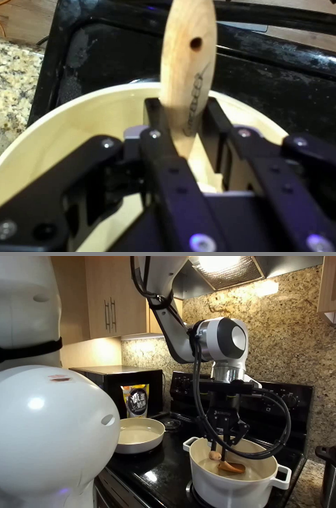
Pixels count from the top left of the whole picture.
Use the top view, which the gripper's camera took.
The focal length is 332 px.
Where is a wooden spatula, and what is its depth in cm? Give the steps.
Location: (185, 23)
Edge pixels: (160, 66), (214, 72)
Span in pixels = sqrt((214 - 160)^2 + (72 - 66)^2) = 54 px
Real span ≈ 2.4 cm
Depth = focal length * real span / span in pixels = 332 * 2.4 / 54 = 14.8 cm
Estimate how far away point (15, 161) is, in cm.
21.6
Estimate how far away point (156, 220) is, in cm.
8.6
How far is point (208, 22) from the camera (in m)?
0.138
